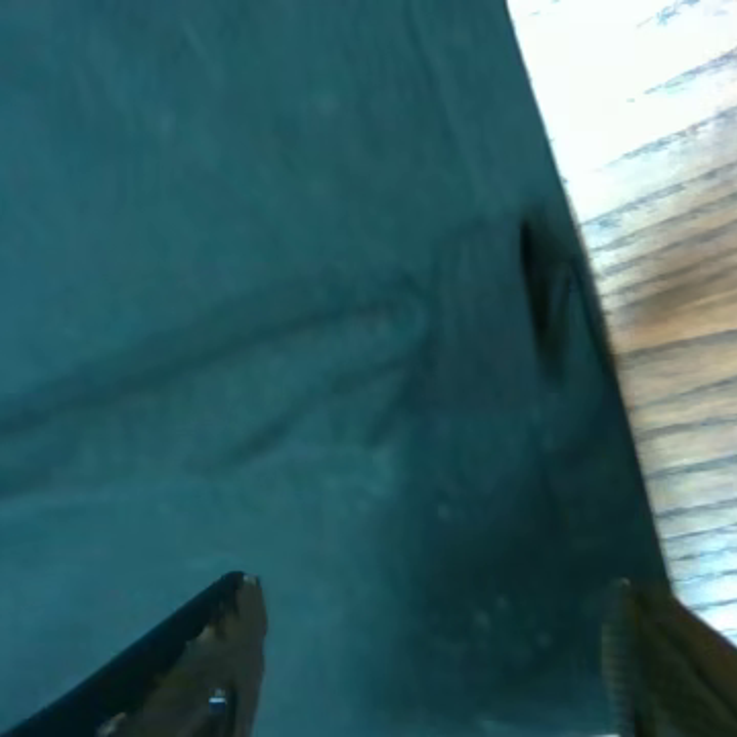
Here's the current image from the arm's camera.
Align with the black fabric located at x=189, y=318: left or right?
left
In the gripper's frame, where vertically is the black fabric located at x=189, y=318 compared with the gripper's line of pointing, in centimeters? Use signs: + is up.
+1.6
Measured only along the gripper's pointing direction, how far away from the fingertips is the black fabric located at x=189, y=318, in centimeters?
7.5
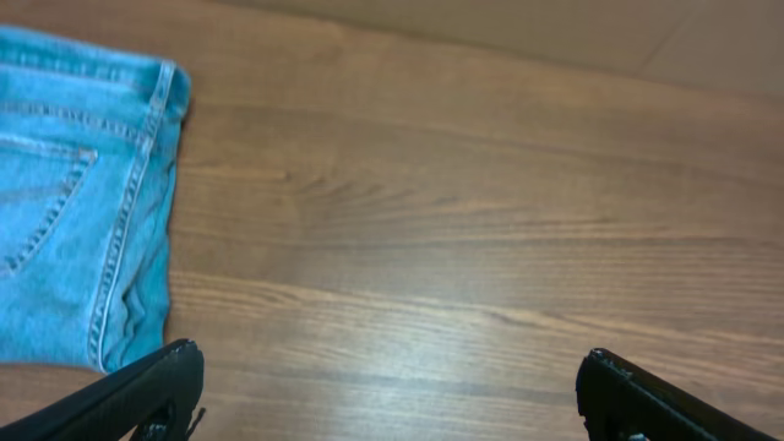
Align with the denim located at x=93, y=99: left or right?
left
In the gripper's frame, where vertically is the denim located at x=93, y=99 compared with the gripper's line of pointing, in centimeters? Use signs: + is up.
+1.3
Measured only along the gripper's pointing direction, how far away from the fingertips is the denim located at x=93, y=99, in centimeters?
30.6
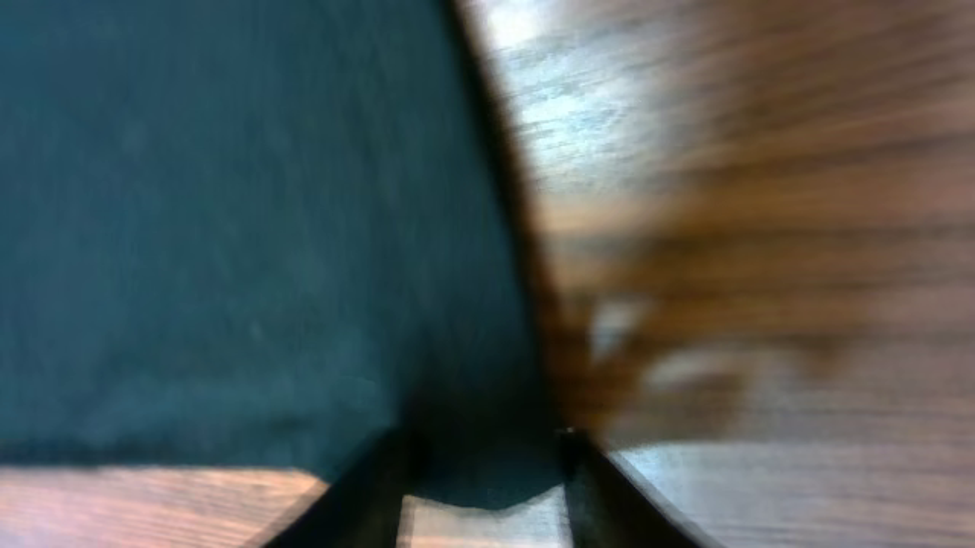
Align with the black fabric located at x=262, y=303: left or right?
left
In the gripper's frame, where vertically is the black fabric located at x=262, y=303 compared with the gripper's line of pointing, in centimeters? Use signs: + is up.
+2.2
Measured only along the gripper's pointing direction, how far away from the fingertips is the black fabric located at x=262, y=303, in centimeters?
2.0
